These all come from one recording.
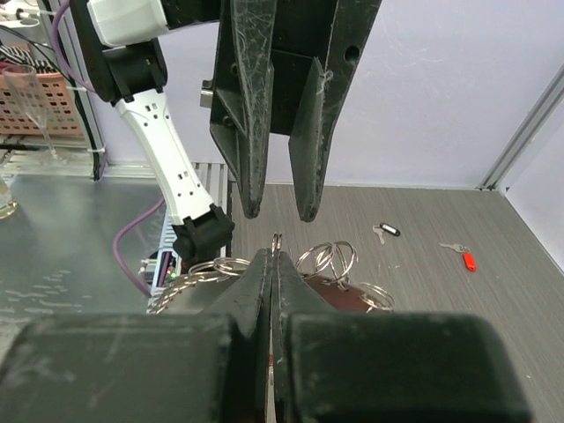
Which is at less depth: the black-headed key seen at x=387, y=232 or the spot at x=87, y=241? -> the spot at x=87, y=241
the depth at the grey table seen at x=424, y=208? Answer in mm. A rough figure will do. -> 833 mm
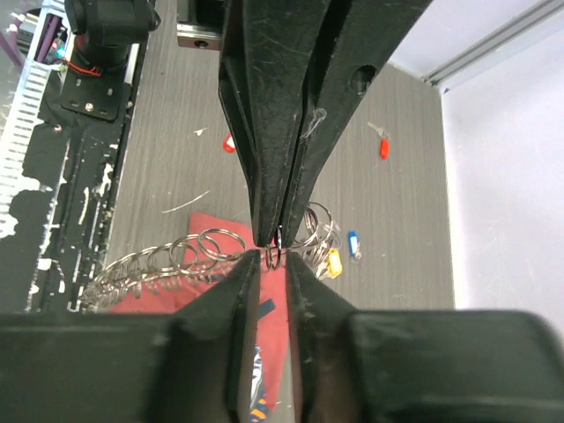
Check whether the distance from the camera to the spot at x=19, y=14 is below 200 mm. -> nope
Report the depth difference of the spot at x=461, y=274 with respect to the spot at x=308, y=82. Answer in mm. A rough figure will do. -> 667 mm
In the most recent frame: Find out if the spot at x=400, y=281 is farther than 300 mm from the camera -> yep
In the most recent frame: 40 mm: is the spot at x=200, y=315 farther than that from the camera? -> yep
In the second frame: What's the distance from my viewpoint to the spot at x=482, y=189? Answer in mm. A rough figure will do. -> 774 mm
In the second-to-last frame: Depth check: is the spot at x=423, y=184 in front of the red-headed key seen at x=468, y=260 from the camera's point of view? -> nope
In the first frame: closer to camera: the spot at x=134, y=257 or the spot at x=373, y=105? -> the spot at x=134, y=257
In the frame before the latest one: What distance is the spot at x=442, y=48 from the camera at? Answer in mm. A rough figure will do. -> 692 mm
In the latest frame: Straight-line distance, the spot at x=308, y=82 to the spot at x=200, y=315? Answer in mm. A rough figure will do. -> 76 mm
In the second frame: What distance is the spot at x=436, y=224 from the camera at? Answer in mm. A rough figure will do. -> 781 mm
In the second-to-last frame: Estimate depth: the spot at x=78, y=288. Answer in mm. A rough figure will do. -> 587 mm
